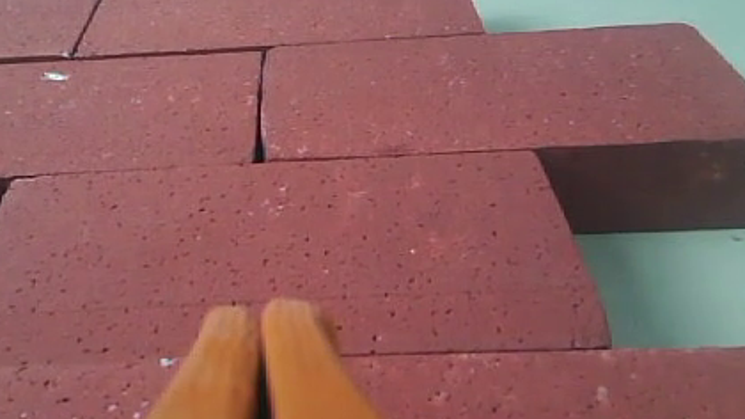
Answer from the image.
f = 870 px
1. Fingertips to the brick at (651, 137): how far?
0.326m
